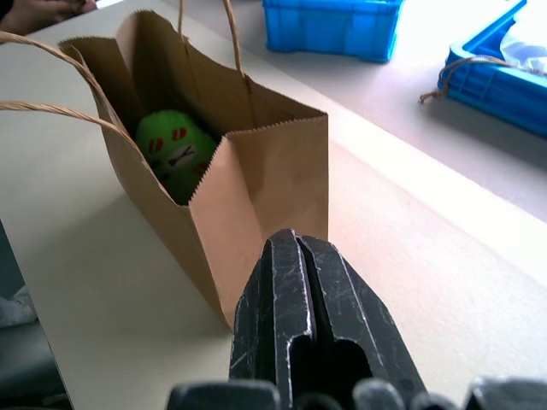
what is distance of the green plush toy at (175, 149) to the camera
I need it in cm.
23.7

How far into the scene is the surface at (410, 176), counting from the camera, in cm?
31.2

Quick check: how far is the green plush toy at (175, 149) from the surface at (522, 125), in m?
0.346

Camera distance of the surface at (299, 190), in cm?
19.4

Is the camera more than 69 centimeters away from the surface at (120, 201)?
no

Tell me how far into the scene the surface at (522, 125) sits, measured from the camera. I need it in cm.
34.3

